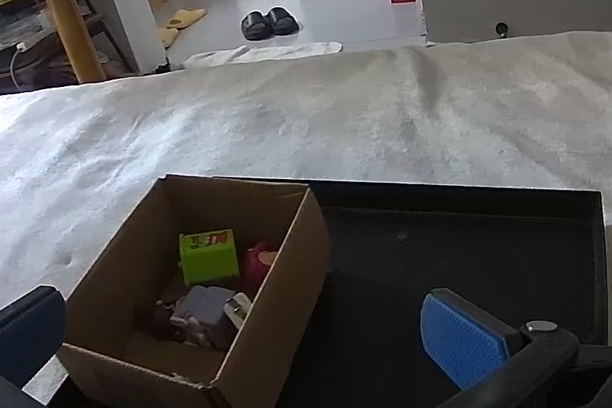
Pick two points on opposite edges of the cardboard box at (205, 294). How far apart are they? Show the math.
True span ~ 16.5 cm
Opposite edges: (99, 258), (304, 329)
Apparent span = sqrt((304 - 99)**2 + (329 - 258)**2) = 217 px
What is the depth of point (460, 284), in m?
0.408
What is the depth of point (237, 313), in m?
0.394
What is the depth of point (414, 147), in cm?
59.9
